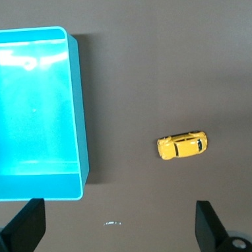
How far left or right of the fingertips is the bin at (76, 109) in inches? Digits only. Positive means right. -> -4.1
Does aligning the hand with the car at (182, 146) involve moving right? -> Yes
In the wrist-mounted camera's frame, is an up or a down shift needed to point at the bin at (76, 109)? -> up
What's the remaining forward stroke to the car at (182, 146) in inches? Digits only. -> 14.4
